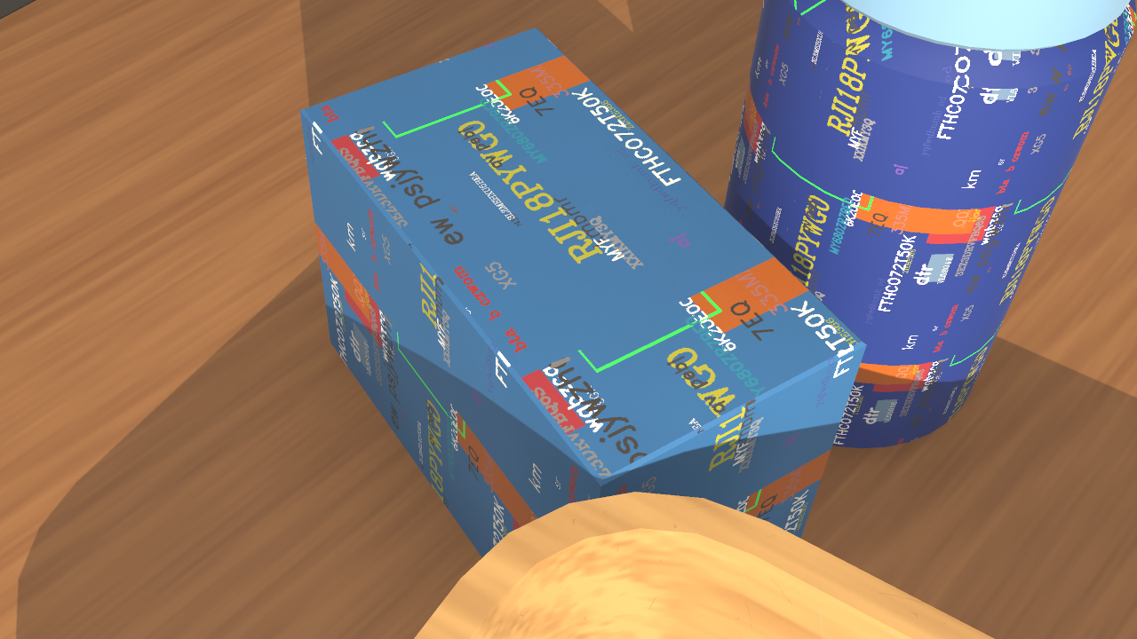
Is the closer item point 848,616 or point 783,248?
point 848,616

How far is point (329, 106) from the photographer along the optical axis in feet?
0.975

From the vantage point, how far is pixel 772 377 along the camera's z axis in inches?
9.84

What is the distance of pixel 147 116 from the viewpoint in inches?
16.45

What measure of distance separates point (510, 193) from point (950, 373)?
12.1 cm

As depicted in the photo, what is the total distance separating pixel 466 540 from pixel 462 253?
0.278ft

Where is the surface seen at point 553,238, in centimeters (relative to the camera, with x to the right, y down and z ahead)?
(-0.3, -1.7, 27.2)

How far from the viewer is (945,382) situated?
0.322 m

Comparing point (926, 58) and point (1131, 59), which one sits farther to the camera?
point (1131, 59)

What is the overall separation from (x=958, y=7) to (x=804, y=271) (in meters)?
0.077

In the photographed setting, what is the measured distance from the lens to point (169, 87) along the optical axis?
1.404 ft

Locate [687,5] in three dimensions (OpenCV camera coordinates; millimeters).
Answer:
(44, -115, 474)

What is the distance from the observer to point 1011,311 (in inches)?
14.94

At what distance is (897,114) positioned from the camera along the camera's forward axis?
258 millimetres

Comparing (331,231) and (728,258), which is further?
(331,231)

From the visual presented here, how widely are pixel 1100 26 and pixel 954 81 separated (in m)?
0.031

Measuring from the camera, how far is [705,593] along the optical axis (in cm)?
23.5
